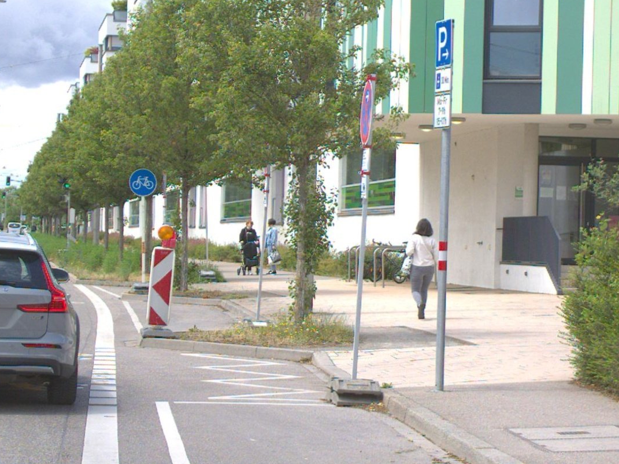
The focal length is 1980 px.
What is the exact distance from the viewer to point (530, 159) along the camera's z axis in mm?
43758

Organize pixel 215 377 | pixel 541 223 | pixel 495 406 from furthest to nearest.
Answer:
pixel 541 223, pixel 215 377, pixel 495 406

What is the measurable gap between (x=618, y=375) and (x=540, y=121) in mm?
25652

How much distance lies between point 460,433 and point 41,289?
15.0 feet

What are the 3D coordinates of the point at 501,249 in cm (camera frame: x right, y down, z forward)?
(434, 39, 4488)

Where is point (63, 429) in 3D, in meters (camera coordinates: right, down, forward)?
(-1.92, 1.54, 15.43)

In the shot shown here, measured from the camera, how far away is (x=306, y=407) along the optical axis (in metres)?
17.7

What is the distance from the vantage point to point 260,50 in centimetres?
2542

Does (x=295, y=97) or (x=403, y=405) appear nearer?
(x=403, y=405)

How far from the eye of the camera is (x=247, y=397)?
18.6m

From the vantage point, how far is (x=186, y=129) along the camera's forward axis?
136 ft

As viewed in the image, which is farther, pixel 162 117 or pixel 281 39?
pixel 162 117

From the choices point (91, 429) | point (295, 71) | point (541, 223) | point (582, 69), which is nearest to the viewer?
point (91, 429)

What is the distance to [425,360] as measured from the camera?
2294 cm

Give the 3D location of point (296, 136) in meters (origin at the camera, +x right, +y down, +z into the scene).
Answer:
(-0.16, -1.23, 25.65)

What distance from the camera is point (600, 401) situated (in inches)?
670

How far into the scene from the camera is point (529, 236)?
43.0 meters

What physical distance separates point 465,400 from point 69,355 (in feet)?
11.9

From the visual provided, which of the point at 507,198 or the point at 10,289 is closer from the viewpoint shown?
the point at 10,289

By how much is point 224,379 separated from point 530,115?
70.3 ft

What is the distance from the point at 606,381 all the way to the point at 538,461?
542 cm

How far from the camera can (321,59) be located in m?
26.3

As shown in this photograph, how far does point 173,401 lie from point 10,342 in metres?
2.70
